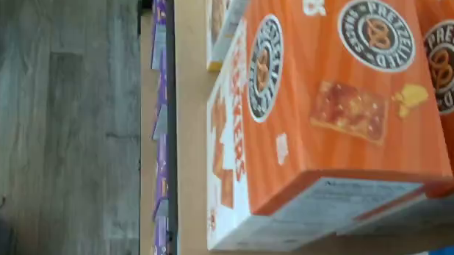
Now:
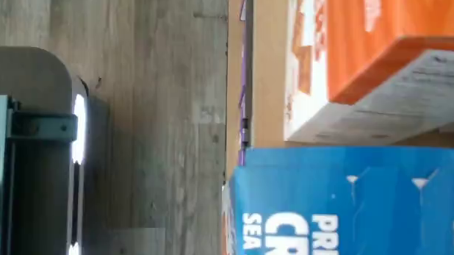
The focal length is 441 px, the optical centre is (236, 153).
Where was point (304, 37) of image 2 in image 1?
[225, 162]
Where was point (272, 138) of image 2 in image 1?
[195, 247]
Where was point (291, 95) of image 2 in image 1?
[214, 209]
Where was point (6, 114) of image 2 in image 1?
out of view
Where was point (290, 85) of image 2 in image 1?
[213, 200]
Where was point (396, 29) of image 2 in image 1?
[300, 165]
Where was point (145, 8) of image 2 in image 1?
[57, 129]
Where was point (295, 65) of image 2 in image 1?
[217, 183]
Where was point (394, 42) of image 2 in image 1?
[300, 174]
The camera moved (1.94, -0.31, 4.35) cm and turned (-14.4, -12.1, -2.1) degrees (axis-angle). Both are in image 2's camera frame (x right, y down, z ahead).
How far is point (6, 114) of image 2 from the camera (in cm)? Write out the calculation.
Same point in image 1: out of view, so can't triangulate
Depth ≈ 64.2 cm
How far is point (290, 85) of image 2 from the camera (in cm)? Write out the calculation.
Same point in image 1: (213, 200)
Lens distortion: small
Corrected for the turn = (213, 200) rotated by (14.4, 12.1, 2.1) degrees = (308, 89)
Shift in x = 308 - 290 = 18 px
Pixels from centre = 308 - 236 = 72 px
Depth = (focal length * move right - pixels from centre * move ahead) / shift = (441 * 1.94 - 72 * 4.35) / 18 = (855.54 - 313.2) / 18 = 542.34 / 18 = 30.1 cm
